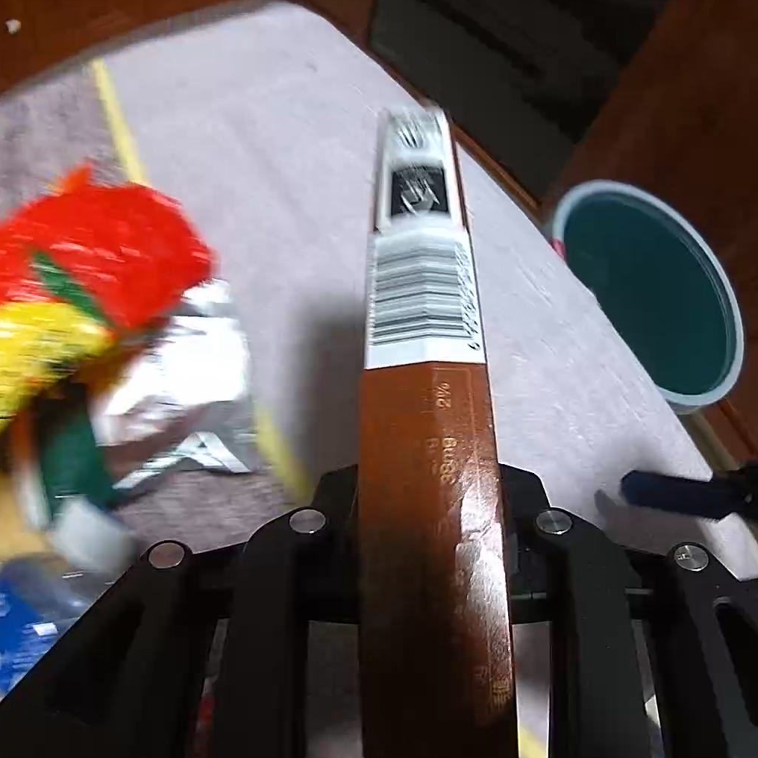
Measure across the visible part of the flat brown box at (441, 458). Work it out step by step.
Actual span ~ 2.3 cm
Endpoints: (360, 461), (497, 456)
Span in pixels = sqrt((497 - 360)**2 + (461 - 456)**2) = 137 px
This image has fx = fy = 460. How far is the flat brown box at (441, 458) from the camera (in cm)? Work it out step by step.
Distance from the camera = focal length * actual span / span in pixels = 460 * 2.3 / 137 = 7.7 cm
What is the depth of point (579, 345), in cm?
24.9
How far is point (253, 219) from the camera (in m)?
0.235
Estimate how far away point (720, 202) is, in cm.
54.5
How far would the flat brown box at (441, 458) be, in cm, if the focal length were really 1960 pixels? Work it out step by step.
Distance from the camera = focal length * actual span / span in pixels = 1960 * 2.3 / 137 = 32.9 cm
